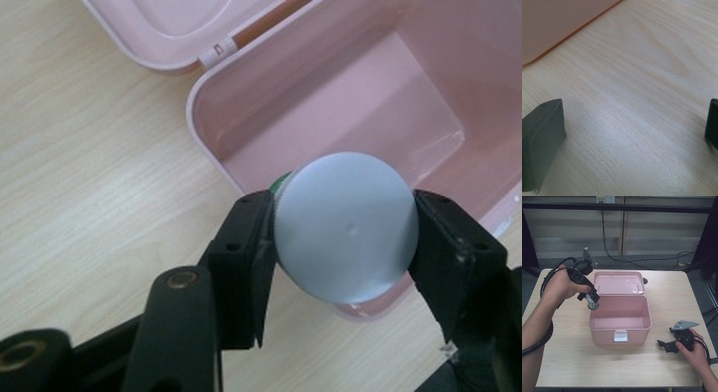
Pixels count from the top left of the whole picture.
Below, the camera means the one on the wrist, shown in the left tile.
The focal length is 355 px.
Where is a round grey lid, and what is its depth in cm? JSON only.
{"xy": [346, 235], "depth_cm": 9.3}
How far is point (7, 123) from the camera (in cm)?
26.8
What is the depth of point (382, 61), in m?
0.33
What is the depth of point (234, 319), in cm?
7.5
